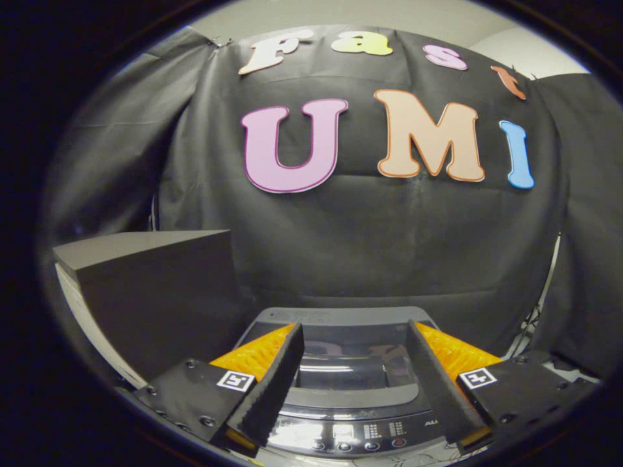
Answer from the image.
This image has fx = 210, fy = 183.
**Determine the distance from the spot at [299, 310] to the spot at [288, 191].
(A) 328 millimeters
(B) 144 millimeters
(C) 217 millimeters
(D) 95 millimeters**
(A)

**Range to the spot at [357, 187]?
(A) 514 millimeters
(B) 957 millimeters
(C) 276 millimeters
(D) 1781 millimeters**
(A)

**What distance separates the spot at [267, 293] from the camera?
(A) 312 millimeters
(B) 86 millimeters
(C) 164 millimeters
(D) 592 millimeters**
(D)

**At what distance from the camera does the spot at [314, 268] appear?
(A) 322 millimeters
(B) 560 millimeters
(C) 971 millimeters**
(B)

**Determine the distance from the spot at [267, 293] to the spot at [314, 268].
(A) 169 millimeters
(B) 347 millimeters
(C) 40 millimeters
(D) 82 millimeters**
(A)

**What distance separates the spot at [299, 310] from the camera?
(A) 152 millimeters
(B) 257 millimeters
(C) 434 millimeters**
(C)

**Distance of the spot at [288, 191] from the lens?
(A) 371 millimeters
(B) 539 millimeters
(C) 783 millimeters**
(B)

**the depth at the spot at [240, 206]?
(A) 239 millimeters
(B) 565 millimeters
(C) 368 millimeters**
(B)

